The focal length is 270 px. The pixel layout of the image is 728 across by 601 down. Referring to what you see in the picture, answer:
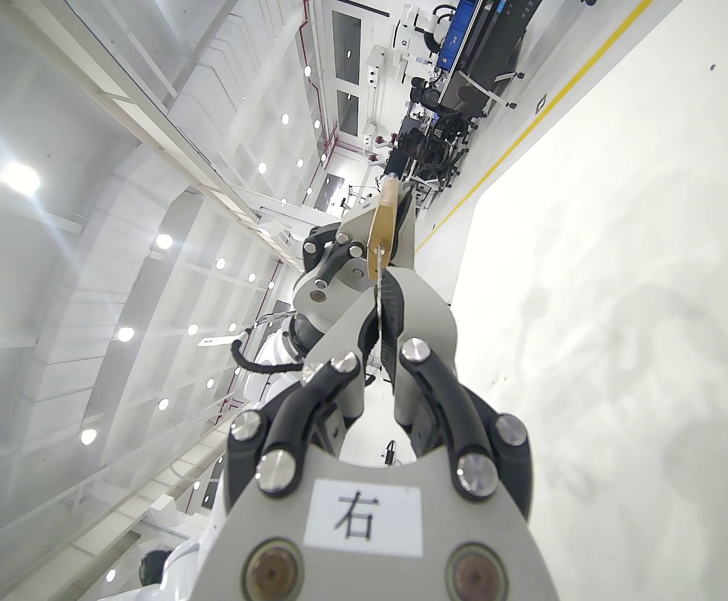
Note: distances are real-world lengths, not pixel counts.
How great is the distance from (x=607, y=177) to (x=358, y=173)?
779.1 centimetres

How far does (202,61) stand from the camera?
3.834 metres

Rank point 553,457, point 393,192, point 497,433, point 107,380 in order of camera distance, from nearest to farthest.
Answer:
1. point 497,433
2. point 393,192
3. point 553,457
4. point 107,380

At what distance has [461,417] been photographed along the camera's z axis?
0.252ft

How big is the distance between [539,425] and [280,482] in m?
0.313

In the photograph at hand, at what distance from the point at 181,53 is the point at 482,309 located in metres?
5.575

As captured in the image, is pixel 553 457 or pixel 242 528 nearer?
pixel 242 528

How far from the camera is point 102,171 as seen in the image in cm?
339.4

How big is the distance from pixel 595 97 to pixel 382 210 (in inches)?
16.16

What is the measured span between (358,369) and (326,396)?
15mm

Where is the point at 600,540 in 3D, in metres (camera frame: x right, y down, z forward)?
(0.174, 0.193, 0.182)

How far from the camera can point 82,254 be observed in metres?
3.164

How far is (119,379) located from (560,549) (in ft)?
18.793

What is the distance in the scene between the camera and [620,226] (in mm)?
256

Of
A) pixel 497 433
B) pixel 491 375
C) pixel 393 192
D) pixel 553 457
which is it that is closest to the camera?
pixel 497 433

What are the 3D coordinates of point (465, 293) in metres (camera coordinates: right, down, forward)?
(0.202, 0.018, 0.565)

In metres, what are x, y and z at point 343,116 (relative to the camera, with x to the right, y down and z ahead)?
(-0.668, -4.459, 7.167)

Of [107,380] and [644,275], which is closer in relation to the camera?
[644,275]

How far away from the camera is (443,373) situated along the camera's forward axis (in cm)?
8.9

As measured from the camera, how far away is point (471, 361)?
449 mm

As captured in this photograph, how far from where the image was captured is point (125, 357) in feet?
13.197

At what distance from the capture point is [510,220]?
48.7 centimetres

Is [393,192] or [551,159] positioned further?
[551,159]
